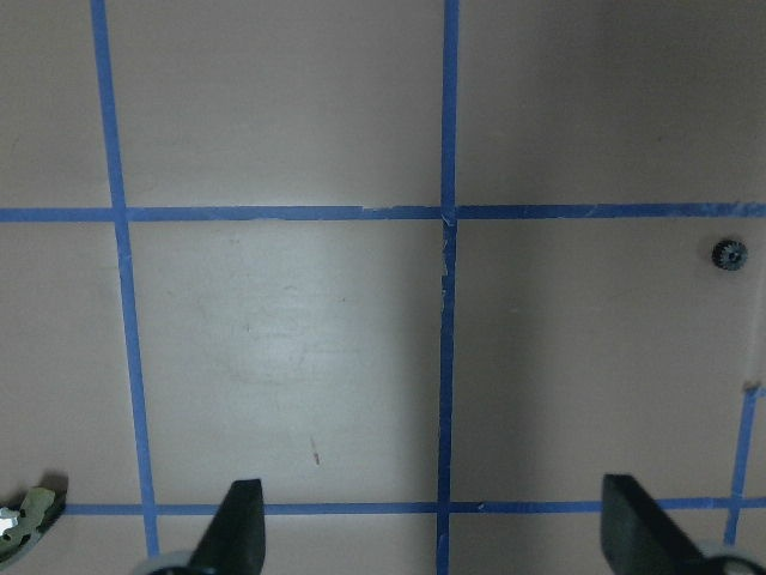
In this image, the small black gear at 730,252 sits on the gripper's right.
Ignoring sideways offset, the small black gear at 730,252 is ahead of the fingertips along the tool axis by 254 millimetres.
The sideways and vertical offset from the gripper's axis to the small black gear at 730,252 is 237 millimetres right and 57 millimetres up.
